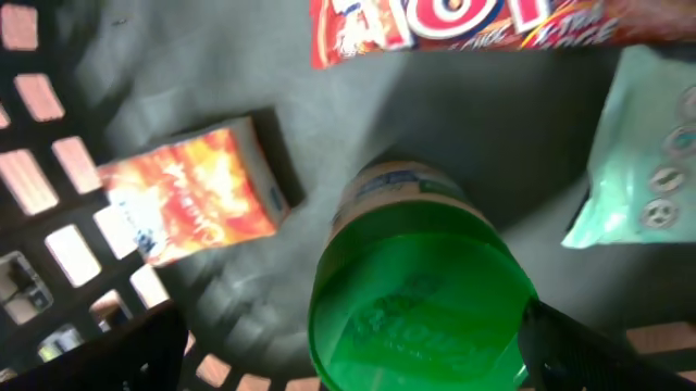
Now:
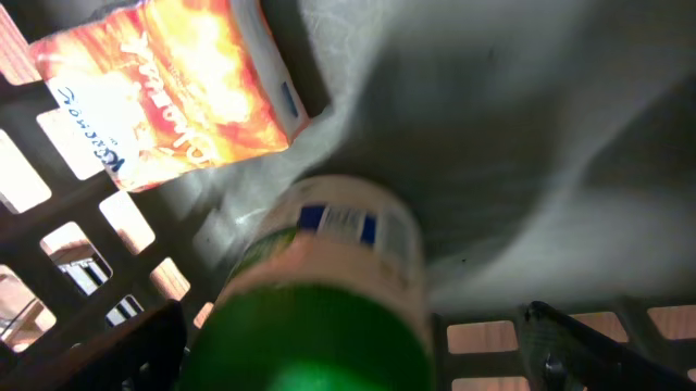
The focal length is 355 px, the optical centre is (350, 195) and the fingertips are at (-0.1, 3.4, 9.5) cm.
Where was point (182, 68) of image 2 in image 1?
[203, 183]
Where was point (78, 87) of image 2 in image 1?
[130, 196]
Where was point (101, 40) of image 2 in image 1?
[149, 165]
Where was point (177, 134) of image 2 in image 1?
[196, 224]
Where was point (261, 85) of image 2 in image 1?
[257, 192]
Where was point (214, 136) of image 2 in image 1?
[223, 226]
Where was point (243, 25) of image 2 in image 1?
[245, 156]
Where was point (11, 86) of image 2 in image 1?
[79, 195]
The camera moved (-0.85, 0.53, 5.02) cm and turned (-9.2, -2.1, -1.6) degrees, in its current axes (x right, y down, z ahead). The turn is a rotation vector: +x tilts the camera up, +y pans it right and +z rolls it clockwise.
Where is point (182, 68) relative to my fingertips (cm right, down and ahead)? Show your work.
Same point in image 1: (203, 183)
Lens distortion: small
Corrected for the turn = (203, 183) rotated by (9.2, 2.1, 1.6) degrees = (217, 122)
Parallax in y = 122 − 68 = 54 px
Pixels from centre = 122 − 195 = -73 px
Depth = (focal length × move down − pixels from centre × move ahead) / parallax = (355 × 0.53 − (-73) × 5.02) / 54 = (188.15 − (-366.46)) / 54 = 554.61 / 54 = 10.3 cm
Right of the camera = (x − centre x) × depth / focal length = (182 − 350) × 10.3 / 355 = -4.9 cm
Down from the camera = (y − centre y) × depth / focal length = (68 − 195) × 10.3 / 355 = -3.7 cm
Offset = (right, down, depth) − fingertips = (-4.9, -3.7, 10.3) − (-0.1, 3.4, 9.5) = (-4.8, -7.1, 0.8) cm
Is that point where the fingertips would close? no
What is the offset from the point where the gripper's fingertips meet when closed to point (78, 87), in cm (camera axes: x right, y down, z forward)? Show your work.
Same point in image 1: (130, 196)
Lens distortion: small
Corrected for the turn = (130, 196) rotated by (9.2, 2.1, 1.6) degrees = (146, 133)
Parallax in x = 146 − 78 = 68 px
Pixels from centre = 146 − 350 = -204 px
Depth = (focal length × move right − pixels from centre × move ahead) / parallax = (355 × (-0.85) − (-204) × 5.02) / 68 = (-301.75 − (-1024.08)) / 68 = 722.33 / 68 = 10.6 cm
Right of the camera ≈ -8.3 cm
Down from the camera ≈ -3.3 cm
Offset = (right, down, depth) − fingertips = (-8.3, -3.3, 10.6) − (-0.1, 3.4, 9.5) = (-8.2, -6.7, 1.1) cm
Is that point where the fingertips would close? no
